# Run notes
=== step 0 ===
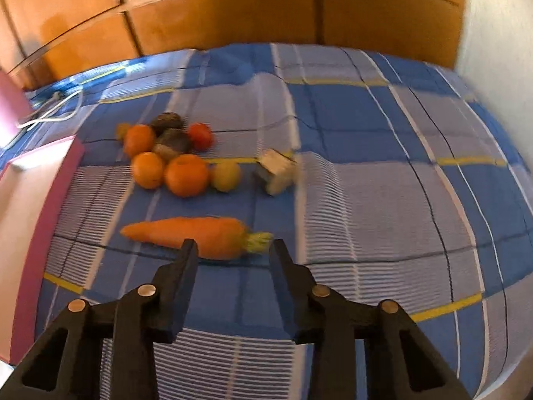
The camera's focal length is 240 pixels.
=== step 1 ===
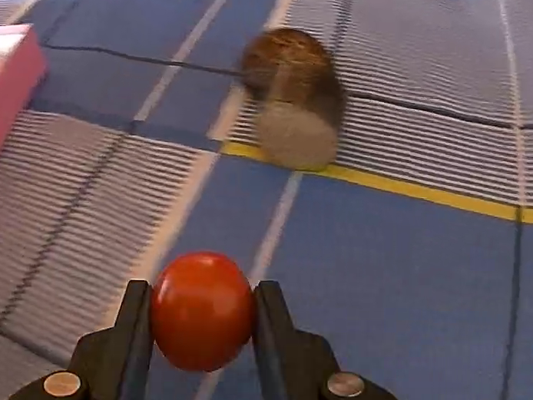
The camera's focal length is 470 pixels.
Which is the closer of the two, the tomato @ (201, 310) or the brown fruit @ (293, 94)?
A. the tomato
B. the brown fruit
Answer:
A.
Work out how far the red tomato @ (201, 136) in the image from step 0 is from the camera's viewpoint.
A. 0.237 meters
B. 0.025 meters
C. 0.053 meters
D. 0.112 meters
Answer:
A.
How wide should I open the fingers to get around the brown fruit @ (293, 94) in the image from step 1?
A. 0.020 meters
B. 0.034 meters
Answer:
B.
